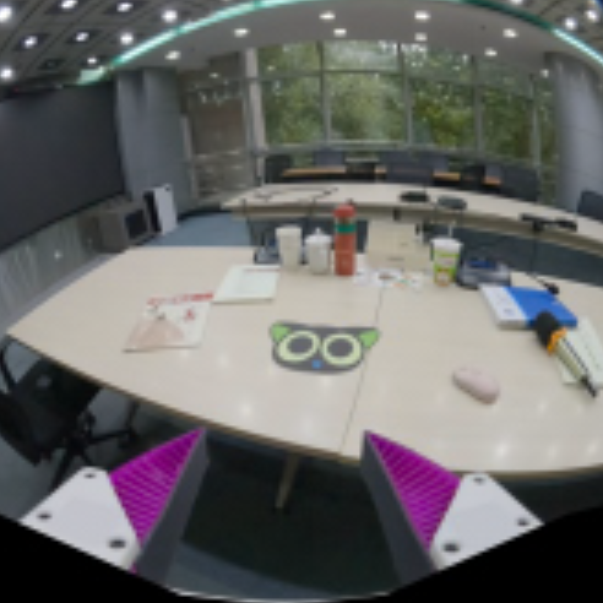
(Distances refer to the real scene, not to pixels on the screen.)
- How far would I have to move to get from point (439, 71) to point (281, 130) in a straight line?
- Best guess: 3.02 meters.
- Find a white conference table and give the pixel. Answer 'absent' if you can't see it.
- (240, 384)
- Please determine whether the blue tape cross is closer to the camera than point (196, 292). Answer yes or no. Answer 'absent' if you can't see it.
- absent
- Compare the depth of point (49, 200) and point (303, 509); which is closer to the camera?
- I'd say point (303, 509).
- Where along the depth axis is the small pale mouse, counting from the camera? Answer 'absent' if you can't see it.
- It's about 0.53 meters away.
